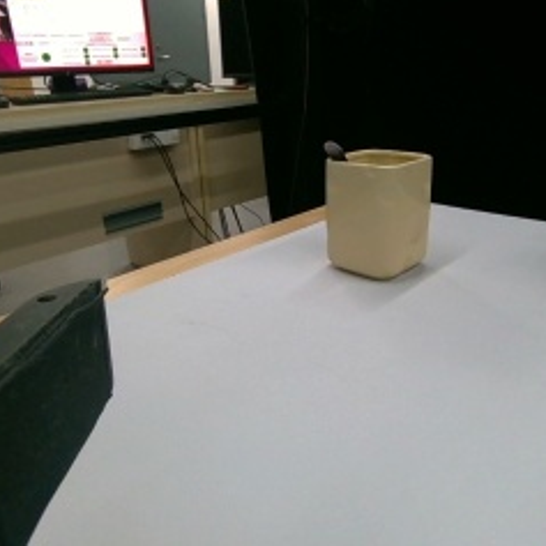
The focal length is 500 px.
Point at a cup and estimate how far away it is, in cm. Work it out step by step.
Location: (378, 183)
Endpoints: (325, 214), (429, 214)
Apparent span = 429 - 325 = 104 px
Physical span: about 9.9 cm
Depth = focal length * physical span / apparent span = 500 * 9.9 / 104 = 47.6 cm
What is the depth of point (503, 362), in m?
0.340
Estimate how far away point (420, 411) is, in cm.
29.9
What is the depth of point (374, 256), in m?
0.466
